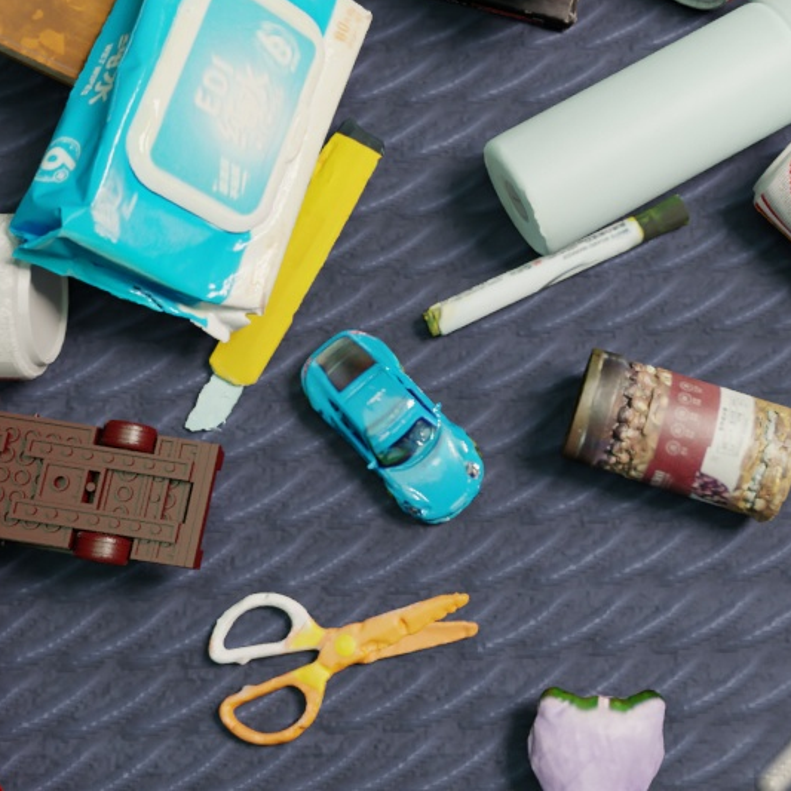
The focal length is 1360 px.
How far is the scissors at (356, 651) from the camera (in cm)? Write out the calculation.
Opposite edges: (210, 634), (476, 634)
Physical size across the line of sight ≈ 12.5 cm
Size in pixels = 476 - 210 = 266 px
Distance from the camera = focal length · physical size / size in pixels = 1360 · 12.5 / 266 = 63.9 cm
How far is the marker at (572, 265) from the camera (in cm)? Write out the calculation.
Opposite edges: (426, 327), (686, 206)
Physical size across the line of sight ≈ 14.6 cm
Size in pixels = √((686 - 426)² + (327 - 206)²) = 287 px
Distance from the camera = focal length · physical size / size in pixels = 1360 · 14.6 / 287 = 69.2 cm
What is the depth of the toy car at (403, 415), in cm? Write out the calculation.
Opposite edges: (321, 345), (466, 507)
Physical size across the line of sight ≈ 10.5 cm
Size in pixels = √((466 - 321)² + (507 - 345)²) = 217 px
Distance from the camera = focal length · physical size / size in pixels = 1360 · 10.5 / 217 = 65.8 cm
